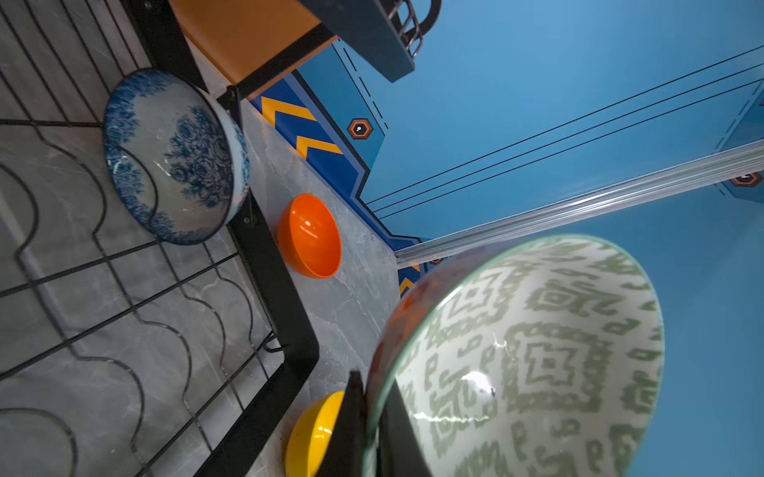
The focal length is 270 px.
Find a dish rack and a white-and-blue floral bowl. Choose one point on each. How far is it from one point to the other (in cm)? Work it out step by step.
Dish rack: pixel (160, 345), depth: about 21.8 cm
White-and-blue floral bowl: pixel (173, 140), depth: about 23.2 cm
Difference across the image: about 16.1 cm
Depth difference = 23.2 - 21.8 = 1.4 cm
Straight-line distance = sqrt(difference across the image^2 + depth difference^2) = sqrt(16.1^2 + 1.4^2) = 16.2 cm
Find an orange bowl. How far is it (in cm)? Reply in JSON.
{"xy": [308, 239], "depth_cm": 39.8}
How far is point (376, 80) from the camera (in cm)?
41.8
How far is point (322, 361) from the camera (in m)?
0.394
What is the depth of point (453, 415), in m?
0.120
